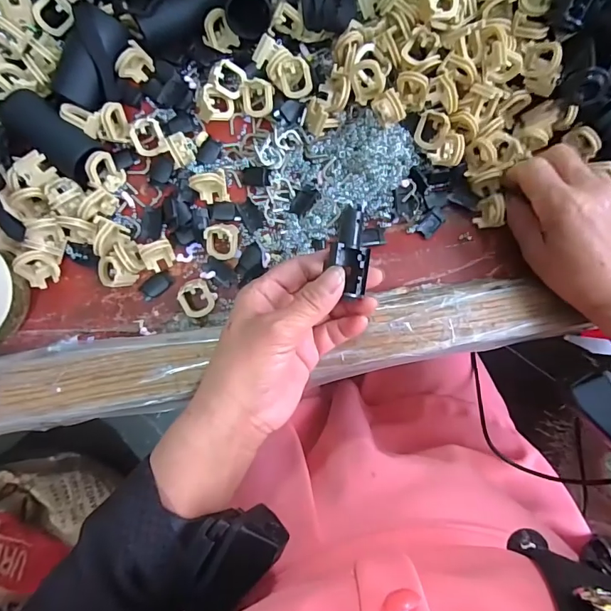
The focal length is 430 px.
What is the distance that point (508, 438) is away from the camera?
1.259 ft

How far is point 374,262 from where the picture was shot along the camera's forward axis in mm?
317

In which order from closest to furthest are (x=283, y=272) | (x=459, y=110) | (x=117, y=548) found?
1. (x=117, y=548)
2. (x=283, y=272)
3. (x=459, y=110)

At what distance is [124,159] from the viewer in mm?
313

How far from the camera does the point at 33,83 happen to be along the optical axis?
11.66 inches

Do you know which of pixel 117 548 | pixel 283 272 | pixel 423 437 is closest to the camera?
pixel 117 548

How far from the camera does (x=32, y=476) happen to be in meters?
0.748

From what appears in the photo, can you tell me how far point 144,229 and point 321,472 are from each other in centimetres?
22.4

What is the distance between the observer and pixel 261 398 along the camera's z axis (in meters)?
0.232

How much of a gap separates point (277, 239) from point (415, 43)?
165mm

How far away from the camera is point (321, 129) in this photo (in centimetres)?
30.7

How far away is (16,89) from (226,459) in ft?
0.890

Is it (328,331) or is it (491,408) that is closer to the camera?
(328,331)

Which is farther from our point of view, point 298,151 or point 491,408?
point 491,408

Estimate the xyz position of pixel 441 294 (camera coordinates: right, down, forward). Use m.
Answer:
(0.098, -0.008, 0.306)

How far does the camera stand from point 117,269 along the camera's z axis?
0.959 ft

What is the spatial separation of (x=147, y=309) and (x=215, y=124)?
0.143 meters

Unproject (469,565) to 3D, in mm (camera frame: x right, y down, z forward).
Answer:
(68, 107, 175)

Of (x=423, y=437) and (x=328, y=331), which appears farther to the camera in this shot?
(x=423, y=437)

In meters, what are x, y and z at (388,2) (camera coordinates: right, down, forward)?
(0.056, -0.205, 0.290)

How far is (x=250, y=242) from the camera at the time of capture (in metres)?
0.313

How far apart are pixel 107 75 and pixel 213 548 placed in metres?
0.303

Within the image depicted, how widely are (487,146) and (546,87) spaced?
5.6 centimetres
